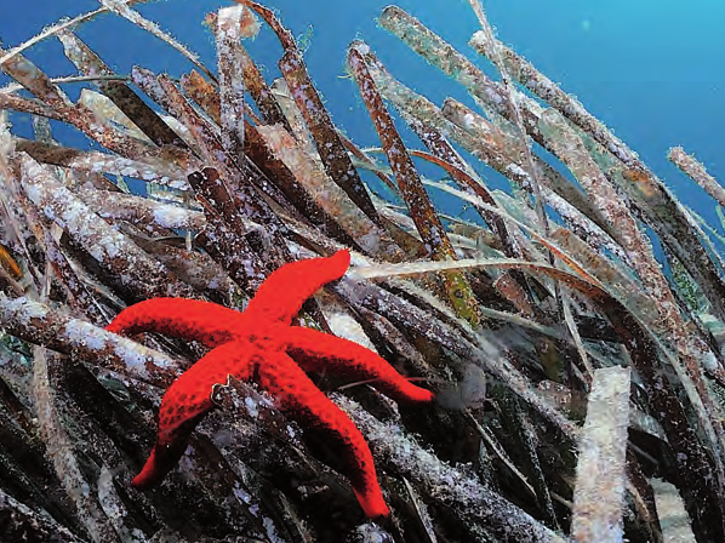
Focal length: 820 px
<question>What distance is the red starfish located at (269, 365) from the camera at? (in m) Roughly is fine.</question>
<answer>I'd say 0.29 m.</answer>
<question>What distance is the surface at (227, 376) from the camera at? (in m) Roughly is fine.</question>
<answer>I'd say 0.29 m.</answer>
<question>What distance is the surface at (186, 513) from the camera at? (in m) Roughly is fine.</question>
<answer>I'd say 0.36 m.</answer>
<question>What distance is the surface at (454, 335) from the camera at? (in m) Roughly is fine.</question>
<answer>I'd say 0.35 m.</answer>
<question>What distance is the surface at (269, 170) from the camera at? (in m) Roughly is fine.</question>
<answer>I'd say 0.40 m.</answer>
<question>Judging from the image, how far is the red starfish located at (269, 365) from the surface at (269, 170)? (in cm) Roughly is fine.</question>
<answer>Roughly 14 cm.</answer>
